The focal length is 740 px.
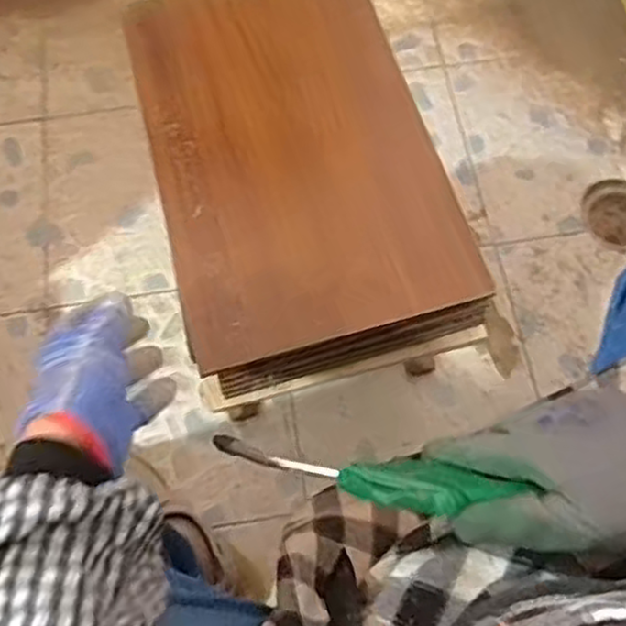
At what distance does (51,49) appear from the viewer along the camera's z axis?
45.18 inches

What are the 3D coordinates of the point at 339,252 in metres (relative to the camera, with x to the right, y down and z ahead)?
(0.022, -0.050, 0.606)

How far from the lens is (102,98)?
43.90 inches

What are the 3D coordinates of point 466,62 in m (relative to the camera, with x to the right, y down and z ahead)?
(0.241, -0.392, 1.124)

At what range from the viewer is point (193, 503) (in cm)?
90.9

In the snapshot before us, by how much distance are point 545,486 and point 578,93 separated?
88.8cm

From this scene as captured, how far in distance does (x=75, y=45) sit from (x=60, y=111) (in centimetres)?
13.1

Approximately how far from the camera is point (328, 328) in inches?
22.89

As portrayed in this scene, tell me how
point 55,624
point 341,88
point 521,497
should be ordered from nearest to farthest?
point 55,624 → point 521,497 → point 341,88

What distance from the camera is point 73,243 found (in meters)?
1.009

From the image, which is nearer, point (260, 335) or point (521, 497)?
point (521, 497)

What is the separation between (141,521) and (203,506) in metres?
0.541

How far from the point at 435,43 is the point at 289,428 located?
2.127 feet

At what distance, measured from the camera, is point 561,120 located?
1100 millimetres

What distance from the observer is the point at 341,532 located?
55.7 cm

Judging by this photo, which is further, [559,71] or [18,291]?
[559,71]

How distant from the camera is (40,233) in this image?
1016 millimetres

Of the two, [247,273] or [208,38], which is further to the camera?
[208,38]

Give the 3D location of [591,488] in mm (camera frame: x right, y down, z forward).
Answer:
(137, 85, 370)

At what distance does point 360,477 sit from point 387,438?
51.5 centimetres

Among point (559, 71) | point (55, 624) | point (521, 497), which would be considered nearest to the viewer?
point (55, 624)

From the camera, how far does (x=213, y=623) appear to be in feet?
1.534

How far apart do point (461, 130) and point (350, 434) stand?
1.604ft
